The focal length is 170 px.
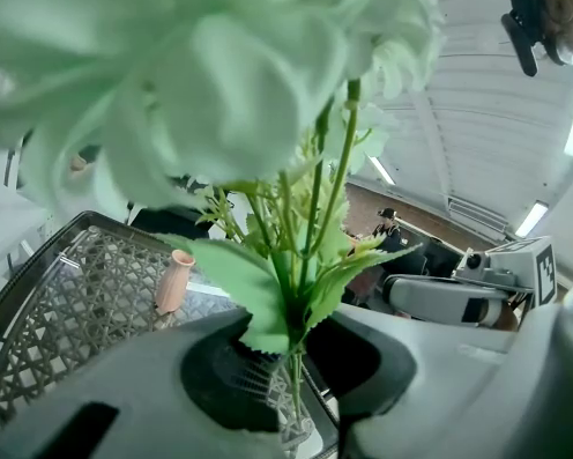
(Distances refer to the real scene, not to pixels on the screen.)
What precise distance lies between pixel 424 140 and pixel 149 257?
340.9 centimetres

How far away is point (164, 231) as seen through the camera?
0.868 metres

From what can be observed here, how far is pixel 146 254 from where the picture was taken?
410mm

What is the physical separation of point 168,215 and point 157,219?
11.0 centimetres

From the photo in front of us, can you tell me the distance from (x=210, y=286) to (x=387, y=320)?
503 millimetres

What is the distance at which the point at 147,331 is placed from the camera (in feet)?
0.831

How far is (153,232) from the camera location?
2.594ft

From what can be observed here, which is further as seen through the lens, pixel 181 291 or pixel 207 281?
pixel 207 281

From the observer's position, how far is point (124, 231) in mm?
409

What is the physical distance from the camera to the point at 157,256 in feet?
1.438

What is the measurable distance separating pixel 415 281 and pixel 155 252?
58.5cm

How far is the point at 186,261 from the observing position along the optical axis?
30.7 centimetres

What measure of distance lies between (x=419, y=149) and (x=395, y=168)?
1.202m

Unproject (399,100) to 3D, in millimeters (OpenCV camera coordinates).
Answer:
(1521, -1713, 1739)

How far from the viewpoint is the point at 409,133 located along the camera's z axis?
223.0cm

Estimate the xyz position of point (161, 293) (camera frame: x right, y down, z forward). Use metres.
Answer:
(-0.252, 0.132, 0.299)

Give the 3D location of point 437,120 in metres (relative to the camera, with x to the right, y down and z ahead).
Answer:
(2.026, -1.418, 1.637)

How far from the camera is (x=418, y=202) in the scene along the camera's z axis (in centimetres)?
400.8

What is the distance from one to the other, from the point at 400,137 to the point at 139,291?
3.606 m

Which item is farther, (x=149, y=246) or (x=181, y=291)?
(x=149, y=246)
